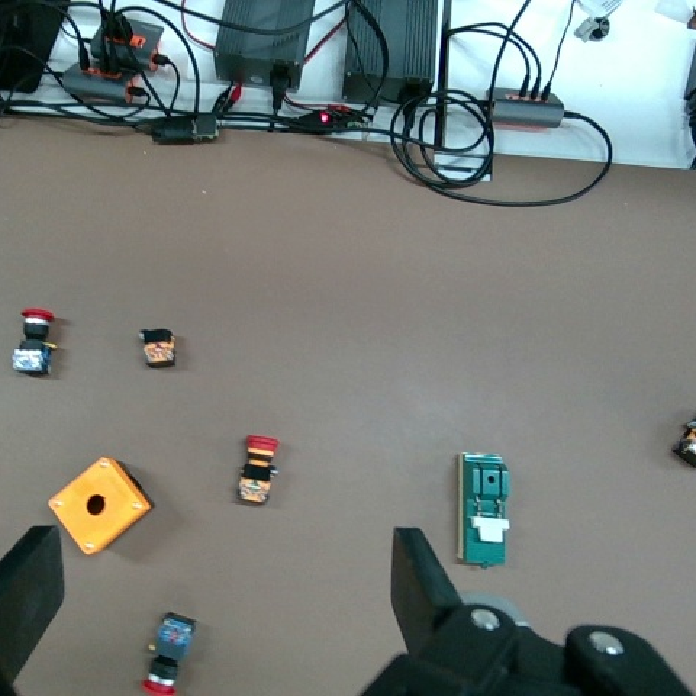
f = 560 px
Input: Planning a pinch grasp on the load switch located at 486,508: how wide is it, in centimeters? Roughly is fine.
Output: Something like 5 cm.
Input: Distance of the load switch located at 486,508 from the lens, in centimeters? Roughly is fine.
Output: 62 cm from the camera.
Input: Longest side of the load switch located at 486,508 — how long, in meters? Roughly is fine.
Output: About 0.12 m.
